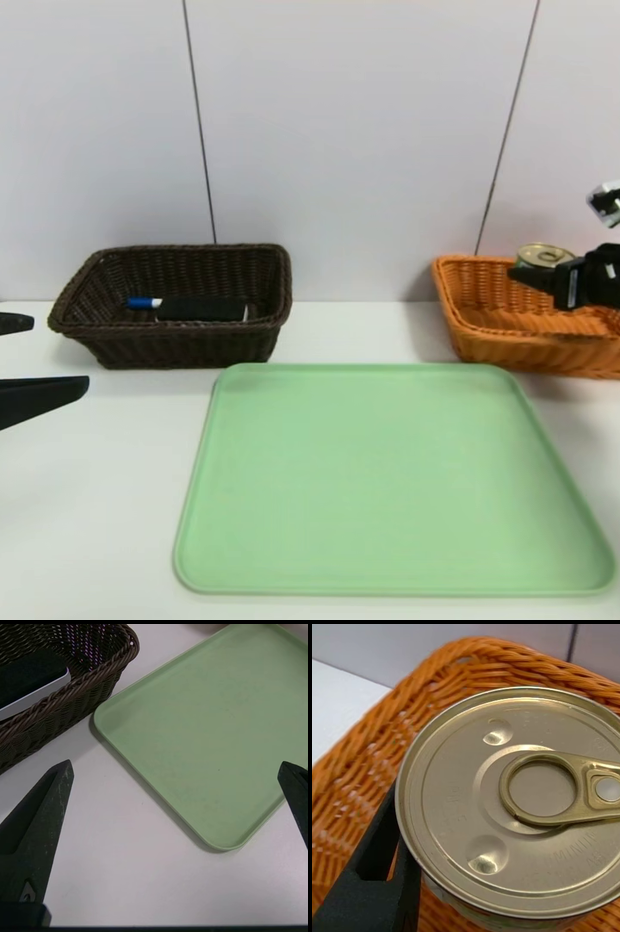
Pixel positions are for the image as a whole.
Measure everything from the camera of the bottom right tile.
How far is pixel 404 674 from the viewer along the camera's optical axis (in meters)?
0.312

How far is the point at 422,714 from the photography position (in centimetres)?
21.9

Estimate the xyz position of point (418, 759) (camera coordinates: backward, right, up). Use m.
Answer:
(-0.098, -0.013, 0.005)

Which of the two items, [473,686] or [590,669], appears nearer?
[590,669]

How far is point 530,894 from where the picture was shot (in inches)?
3.04

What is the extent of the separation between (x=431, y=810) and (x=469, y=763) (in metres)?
0.016

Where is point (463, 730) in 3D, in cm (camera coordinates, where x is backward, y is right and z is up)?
(-10.2, -0.1, 1.3)

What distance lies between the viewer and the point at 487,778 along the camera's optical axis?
9.3cm

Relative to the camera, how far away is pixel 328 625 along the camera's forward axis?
12.33 inches

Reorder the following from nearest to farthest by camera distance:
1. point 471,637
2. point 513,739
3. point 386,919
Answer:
point 386,919 < point 513,739 < point 471,637

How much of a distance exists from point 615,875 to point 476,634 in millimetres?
198

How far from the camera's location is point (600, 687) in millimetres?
201

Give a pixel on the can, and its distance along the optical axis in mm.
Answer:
(529,805), 88 mm

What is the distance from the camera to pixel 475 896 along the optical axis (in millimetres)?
78

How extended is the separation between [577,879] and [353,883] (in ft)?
0.161

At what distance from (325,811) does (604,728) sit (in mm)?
143

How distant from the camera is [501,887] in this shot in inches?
3.10

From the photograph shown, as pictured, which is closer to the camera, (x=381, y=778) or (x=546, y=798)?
(x=546, y=798)
